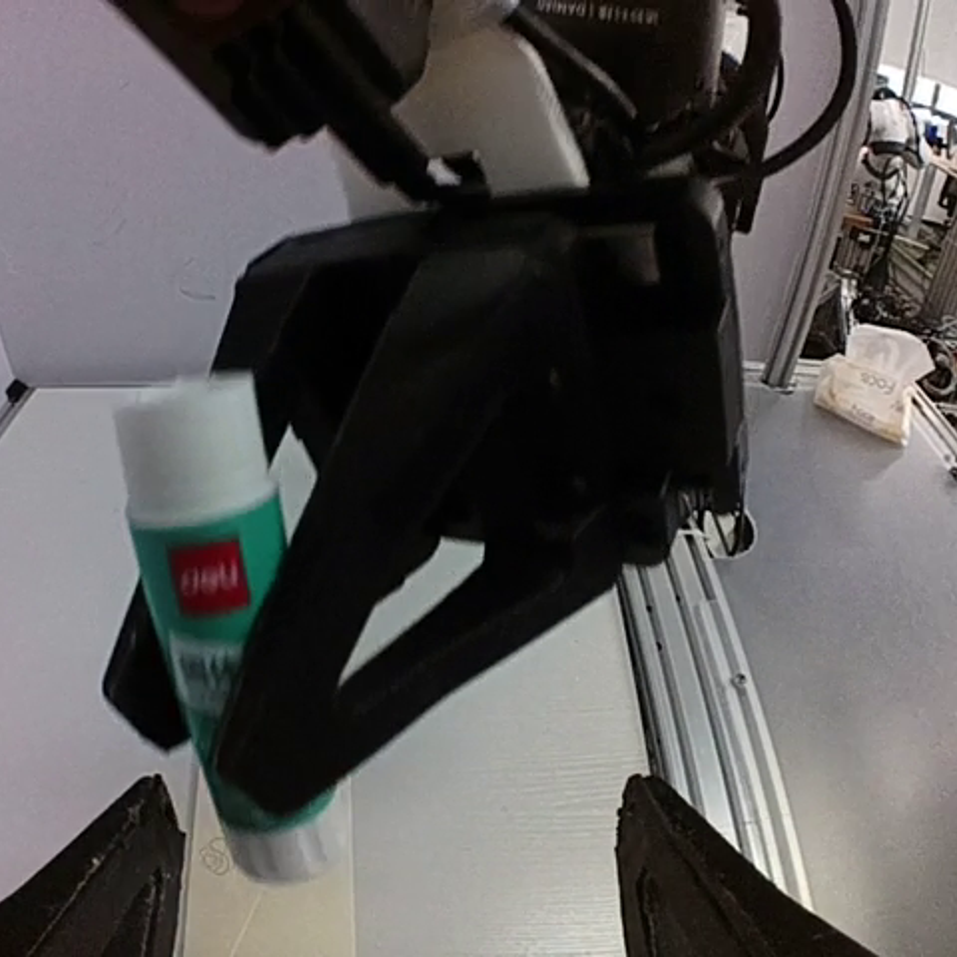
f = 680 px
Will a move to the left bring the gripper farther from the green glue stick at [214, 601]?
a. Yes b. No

b. No

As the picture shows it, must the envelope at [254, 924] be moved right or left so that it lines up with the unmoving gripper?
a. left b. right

b. right

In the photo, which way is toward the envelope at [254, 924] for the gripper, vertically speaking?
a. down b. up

a. down

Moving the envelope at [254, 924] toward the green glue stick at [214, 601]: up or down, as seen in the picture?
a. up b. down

a. up

